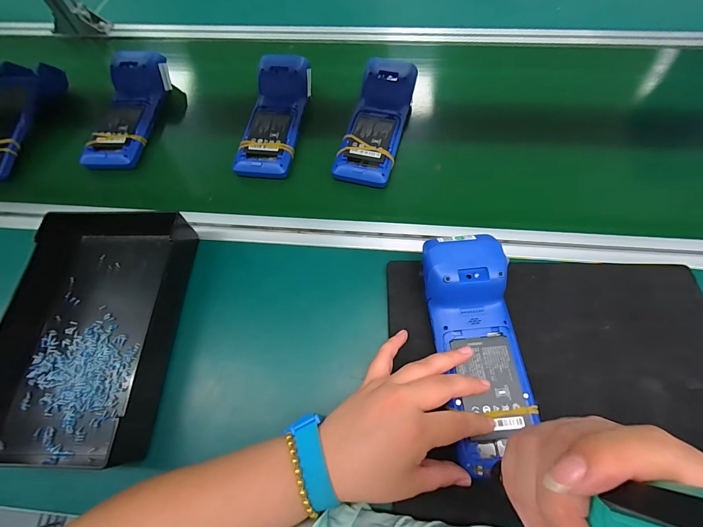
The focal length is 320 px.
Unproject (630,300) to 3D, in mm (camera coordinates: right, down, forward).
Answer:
(306, 40, 346)

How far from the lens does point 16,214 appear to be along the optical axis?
50.0 cm

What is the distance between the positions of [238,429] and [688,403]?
440mm

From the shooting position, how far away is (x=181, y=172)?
0.905m

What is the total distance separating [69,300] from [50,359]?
7.5cm

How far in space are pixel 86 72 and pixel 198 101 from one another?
38.0 cm

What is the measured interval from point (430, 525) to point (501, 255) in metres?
0.245

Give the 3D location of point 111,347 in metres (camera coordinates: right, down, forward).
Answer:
(-0.266, 0.093, 0.350)

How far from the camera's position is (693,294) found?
352 millimetres

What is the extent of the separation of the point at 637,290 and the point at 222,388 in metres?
0.466

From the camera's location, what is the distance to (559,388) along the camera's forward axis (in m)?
0.316

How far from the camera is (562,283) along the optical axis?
0.361 m

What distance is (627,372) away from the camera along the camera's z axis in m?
0.320

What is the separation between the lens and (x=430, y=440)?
24.4 centimetres

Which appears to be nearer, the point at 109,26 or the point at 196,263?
the point at 196,263

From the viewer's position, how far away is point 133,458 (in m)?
0.297

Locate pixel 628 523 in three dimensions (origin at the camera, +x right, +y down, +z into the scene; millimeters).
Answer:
(102, 96, 117)

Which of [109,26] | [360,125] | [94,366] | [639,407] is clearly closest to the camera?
[639,407]

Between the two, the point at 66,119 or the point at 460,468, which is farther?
the point at 66,119

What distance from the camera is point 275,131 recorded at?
18.87 inches

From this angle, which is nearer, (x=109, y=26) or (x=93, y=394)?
(x=93, y=394)

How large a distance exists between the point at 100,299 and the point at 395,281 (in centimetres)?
35.6

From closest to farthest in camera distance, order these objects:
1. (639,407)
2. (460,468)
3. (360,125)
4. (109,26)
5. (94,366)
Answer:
(460,468) → (639,407) → (94,366) → (360,125) → (109,26)
